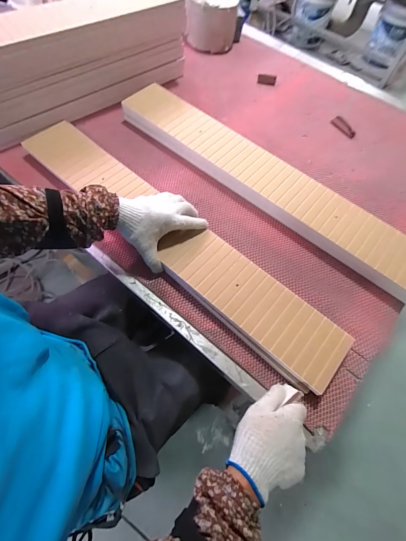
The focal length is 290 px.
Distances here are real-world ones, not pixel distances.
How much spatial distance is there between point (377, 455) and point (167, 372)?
1048 mm

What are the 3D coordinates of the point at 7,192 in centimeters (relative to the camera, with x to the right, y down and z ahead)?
(-26.0, -10.4, 38.0)

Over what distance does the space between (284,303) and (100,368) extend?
340 mm

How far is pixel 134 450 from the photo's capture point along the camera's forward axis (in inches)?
17.57

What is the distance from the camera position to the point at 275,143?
0.715 m

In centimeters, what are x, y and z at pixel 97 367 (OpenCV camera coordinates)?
(-18.4, 17.0, 49.9)

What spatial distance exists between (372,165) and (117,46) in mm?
658

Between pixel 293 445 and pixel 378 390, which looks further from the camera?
pixel 378 390

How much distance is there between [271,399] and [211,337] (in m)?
0.137

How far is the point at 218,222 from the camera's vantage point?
0.605m

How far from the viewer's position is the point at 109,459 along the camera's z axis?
1.429ft

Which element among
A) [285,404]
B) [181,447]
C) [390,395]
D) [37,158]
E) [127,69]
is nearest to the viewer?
[285,404]

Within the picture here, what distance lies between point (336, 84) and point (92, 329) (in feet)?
3.119

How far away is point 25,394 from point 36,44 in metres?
0.626

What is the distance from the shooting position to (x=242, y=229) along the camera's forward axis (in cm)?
59.9

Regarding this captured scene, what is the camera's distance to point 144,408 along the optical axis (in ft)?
1.569

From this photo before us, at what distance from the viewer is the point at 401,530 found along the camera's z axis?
951mm

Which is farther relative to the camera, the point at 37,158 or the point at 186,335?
the point at 37,158

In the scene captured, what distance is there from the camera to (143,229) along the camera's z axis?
0.486m

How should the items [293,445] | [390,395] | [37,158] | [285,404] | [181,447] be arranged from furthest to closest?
[390,395] → [181,447] → [37,158] → [285,404] → [293,445]

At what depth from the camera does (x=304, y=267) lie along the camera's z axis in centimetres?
56.6

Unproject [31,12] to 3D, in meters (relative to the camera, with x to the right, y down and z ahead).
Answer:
(-0.344, -0.518, 0.571)

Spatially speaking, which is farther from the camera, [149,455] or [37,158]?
[37,158]
